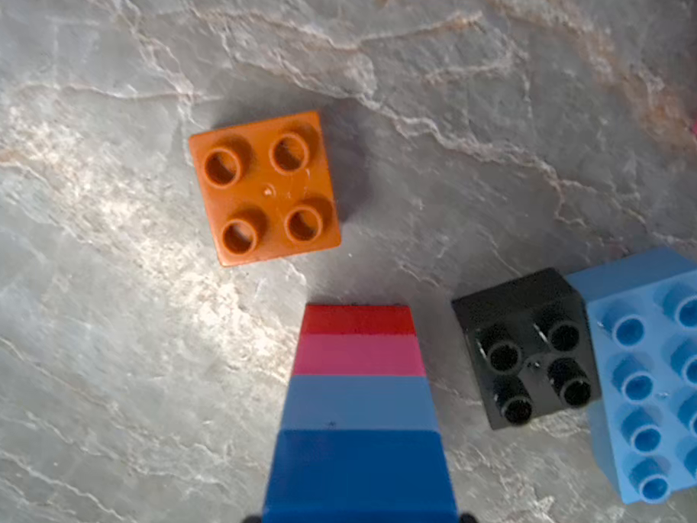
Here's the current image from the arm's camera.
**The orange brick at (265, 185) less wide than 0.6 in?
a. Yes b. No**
b

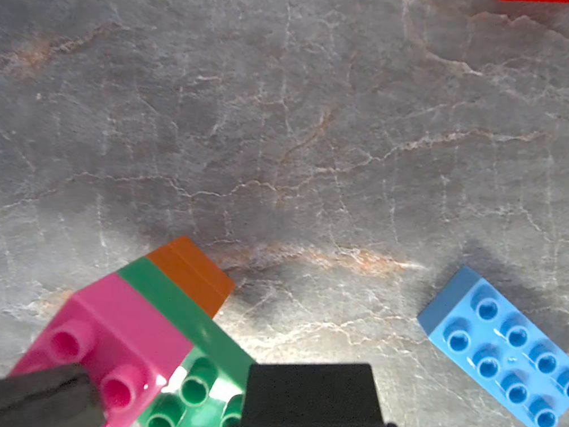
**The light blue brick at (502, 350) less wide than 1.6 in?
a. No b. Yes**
b

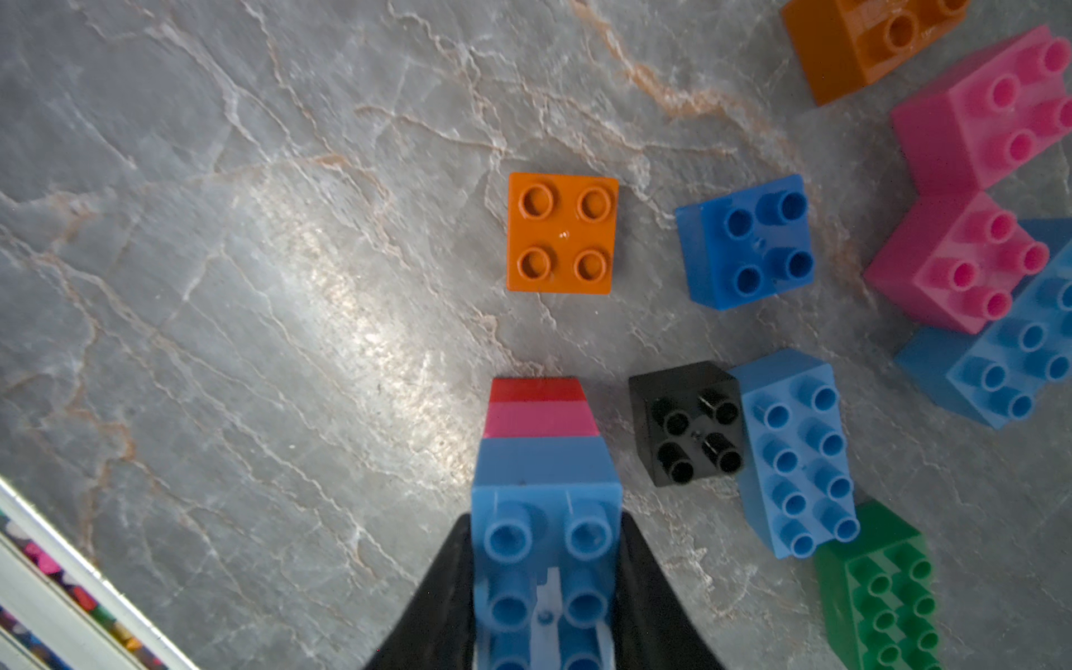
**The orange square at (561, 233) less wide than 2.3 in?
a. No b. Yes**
b

